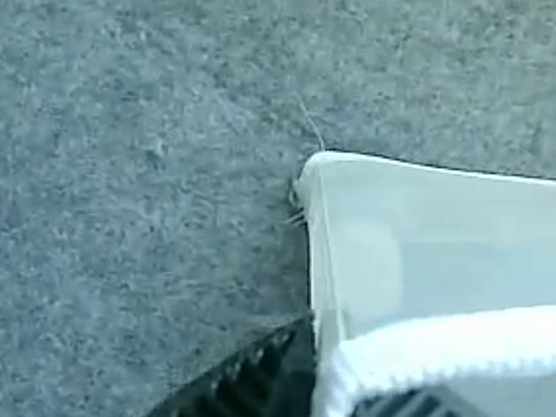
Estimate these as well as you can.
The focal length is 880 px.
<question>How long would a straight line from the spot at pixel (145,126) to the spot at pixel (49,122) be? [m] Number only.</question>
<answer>0.033</answer>
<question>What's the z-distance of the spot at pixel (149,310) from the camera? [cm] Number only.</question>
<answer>30.0</answer>
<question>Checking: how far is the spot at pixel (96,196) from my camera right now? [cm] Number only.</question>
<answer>30.9</answer>
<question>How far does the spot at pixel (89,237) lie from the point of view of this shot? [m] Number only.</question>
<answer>0.306</answer>
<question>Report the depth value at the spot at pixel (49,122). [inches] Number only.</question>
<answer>12.4</answer>
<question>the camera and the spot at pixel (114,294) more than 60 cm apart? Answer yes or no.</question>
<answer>No.</answer>
